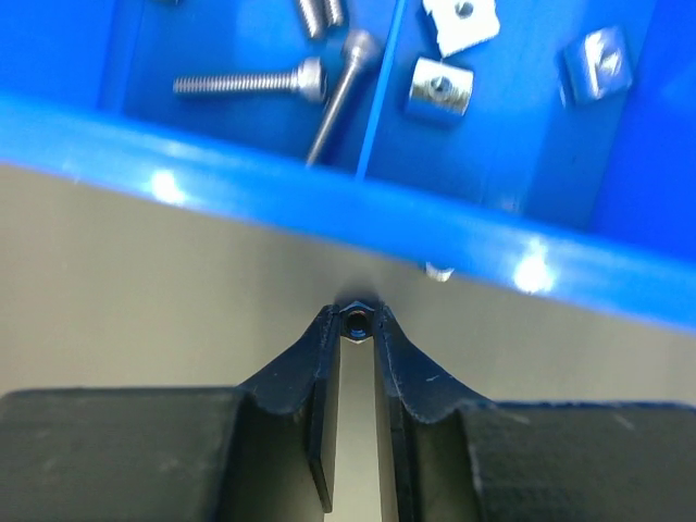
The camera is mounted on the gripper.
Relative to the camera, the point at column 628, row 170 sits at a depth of 0.135 metres.
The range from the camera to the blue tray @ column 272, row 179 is 0.065 metres.
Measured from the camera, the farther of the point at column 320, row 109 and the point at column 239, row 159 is the point at column 320, row 109.
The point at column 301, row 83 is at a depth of 0.130 metres.
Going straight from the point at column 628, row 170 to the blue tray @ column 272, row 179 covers 0.124 metres.
